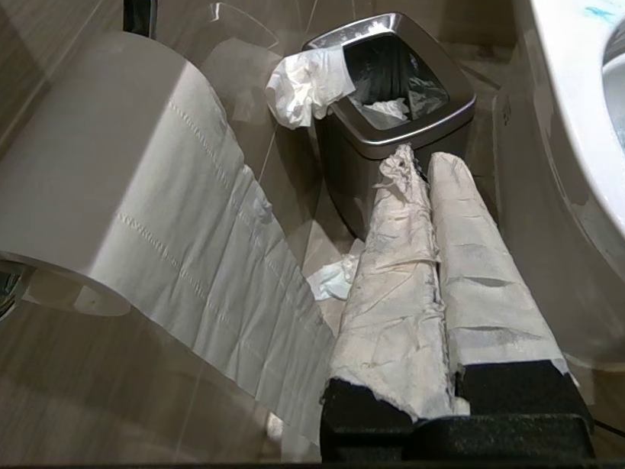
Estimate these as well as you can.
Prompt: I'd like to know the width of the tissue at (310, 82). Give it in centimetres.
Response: 11.0 cm

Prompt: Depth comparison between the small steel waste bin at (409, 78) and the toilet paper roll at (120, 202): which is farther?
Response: The small steel waste bin

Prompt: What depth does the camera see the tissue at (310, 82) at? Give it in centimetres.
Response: 66.4 cm

